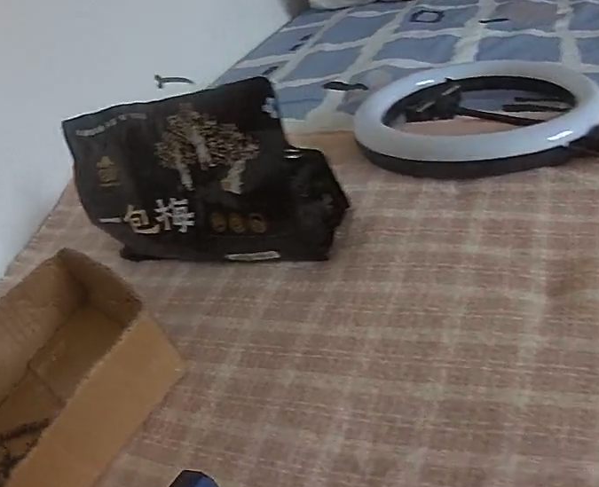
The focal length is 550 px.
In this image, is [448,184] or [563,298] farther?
[448,184]

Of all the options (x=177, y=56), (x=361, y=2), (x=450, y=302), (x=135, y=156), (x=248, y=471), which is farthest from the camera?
(x=361, y=2)

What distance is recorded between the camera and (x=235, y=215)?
41.0 cm

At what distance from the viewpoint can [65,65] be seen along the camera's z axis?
2.221 feet

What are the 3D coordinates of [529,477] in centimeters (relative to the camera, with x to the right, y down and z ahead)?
(10.8, 11.3, 22.9)

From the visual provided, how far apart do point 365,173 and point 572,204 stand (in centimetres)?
18.8

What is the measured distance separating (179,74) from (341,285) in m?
0.64

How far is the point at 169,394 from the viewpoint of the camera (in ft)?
1.17

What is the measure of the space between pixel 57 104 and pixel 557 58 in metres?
0.67

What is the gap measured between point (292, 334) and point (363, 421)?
0.09 meters

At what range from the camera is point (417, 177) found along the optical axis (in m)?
0.46

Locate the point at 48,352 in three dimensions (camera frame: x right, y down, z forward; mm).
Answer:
(-221, 83, 429)

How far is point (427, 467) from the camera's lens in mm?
255

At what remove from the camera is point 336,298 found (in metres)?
0.38

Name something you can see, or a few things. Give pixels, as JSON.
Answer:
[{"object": "ring light", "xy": [483, 119]}]

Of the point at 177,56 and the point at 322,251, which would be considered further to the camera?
the point at 177,56

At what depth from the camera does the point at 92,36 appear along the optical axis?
0.71 metres

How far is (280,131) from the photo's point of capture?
361 millimetres
